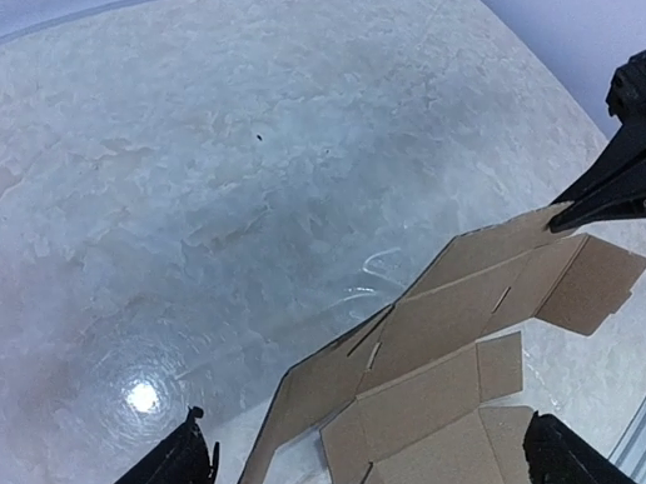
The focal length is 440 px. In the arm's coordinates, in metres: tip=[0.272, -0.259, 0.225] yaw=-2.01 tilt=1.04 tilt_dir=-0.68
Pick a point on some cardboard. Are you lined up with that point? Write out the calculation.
Cardboard: pixel (498, 275)
Where the gripper would land if lowered vertically: (252, 454)
Offset right in the picture: about 0.119 m
Offset up in the picture: about 0.097 m
Picture right, in the arm's axes = (cos(yaw), sin(yaw)) = (cos(-2.01), sin(-2.01)) = (-0.425, -0.905)
Picture up, in the arm's axes = (-sin(yaw), cos(yaw)) = (0.905, -0.425)
Move = offset right * picture right + offset up * picture up = 0.119 * (-0.425, -0.905) + 0.097 * (0.905, -0.425) = (0.037, -0.149) m
Target = tip + move = (0.272, -0.259) + (0.037, -0.149) = (0.309, -0.408) m
Distance to move = sqrt(0.037^2 + (-0.149)^2) = 0.154 m
Lined up (within 0.02 m)? 0.154 >= 0.02, so no
